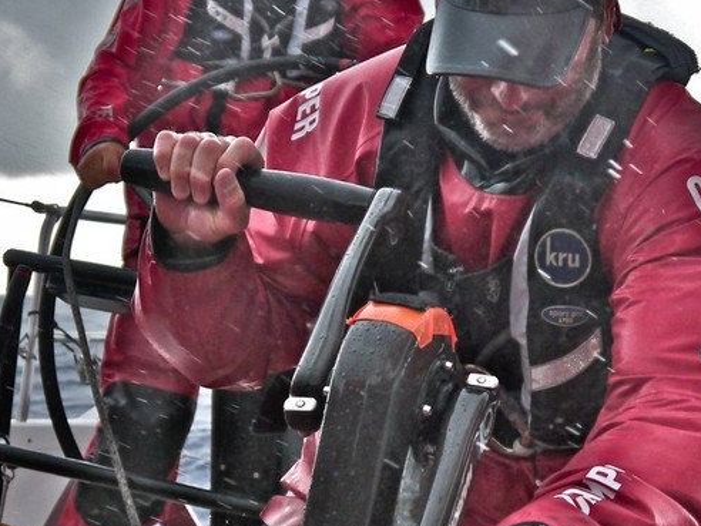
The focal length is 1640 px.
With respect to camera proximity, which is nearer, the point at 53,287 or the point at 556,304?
the point at 556,304

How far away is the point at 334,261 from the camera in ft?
6.76

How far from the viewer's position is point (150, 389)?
11.9ft

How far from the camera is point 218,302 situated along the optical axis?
1893 mm

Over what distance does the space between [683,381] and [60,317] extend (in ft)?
10.7

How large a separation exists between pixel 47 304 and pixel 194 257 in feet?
4.31

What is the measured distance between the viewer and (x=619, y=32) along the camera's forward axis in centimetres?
198

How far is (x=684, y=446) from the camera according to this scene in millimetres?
1645

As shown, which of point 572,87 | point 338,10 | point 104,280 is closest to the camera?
point 572,87

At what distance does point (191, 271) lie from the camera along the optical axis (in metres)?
1.80

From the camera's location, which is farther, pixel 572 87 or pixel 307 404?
pixel 572 87

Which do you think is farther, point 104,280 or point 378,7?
point 378,7

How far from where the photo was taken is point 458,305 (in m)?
1.93

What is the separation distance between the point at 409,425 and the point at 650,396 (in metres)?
0.49

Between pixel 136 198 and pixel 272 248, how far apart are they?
167 centimetres

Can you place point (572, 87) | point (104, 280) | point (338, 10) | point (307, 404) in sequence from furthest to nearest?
point (338, 10)
point (104, 280)
point (572, 87)
point (307, 404)

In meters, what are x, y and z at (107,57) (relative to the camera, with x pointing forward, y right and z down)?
(3.68, -0.54, -0.46)

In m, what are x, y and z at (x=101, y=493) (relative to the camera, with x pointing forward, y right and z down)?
(3.80, -0.57, 0.53)

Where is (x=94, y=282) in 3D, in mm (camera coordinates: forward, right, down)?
(2981, -461, 36)

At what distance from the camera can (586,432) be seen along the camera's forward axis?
1.93 m

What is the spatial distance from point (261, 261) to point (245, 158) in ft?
1.65

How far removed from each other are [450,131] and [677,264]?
30 centimetres

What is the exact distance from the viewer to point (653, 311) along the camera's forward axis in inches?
70.5
